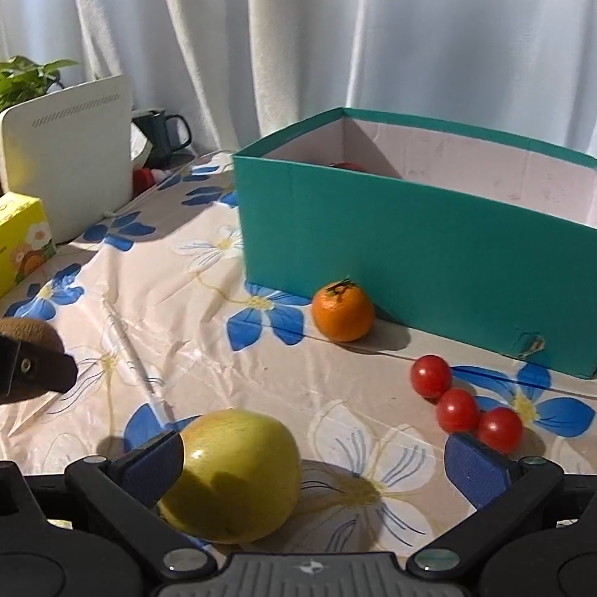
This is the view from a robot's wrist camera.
<question>For an observer opposite the camera and looking at it, does the tangerine @ [344, 314] appear to the right of the pear?</question>
<answer>no</answer>
<question>Scanning the photo from the right edge inward, does the pear show up earlier than the tangerine @ [344, 314]?</question>
<answer>no</answer>
<question>Which is nearer to bumping into the top border of the picture: the pear or the tangerine @ [344, 314]?</question>
<answer>the tangerine</answer>
